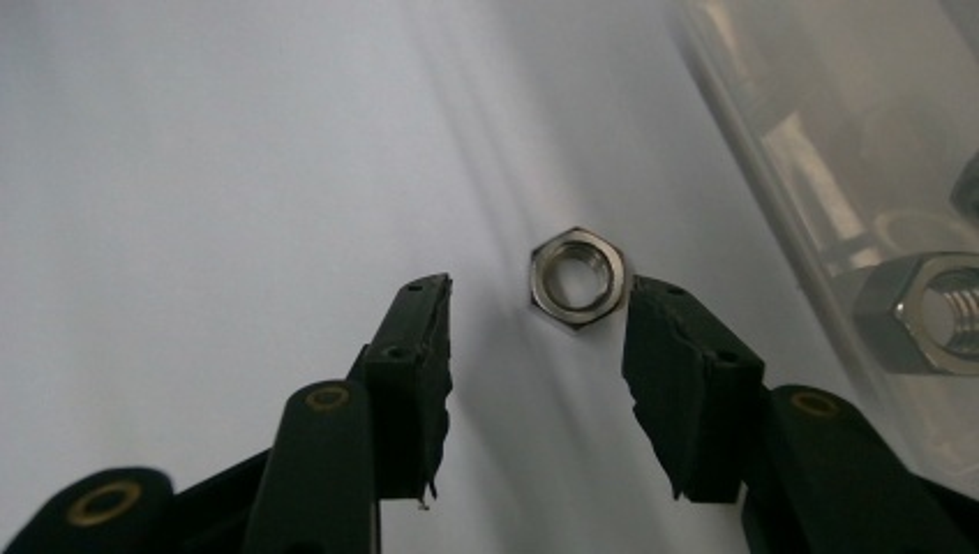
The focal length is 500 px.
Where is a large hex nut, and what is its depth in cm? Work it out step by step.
Position in the image: (913, 352)
Opposite edges: (916, 255), (916, 372)
Size in the image = 372 - 255 = 117 px
True size ~ 2.1 cm
Distance = focal length * true size / size in the image = 500 * 2.1 / 117 = 9.0 cm
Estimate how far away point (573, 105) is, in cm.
13.1
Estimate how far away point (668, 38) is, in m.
0.133
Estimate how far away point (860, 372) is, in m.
0.117
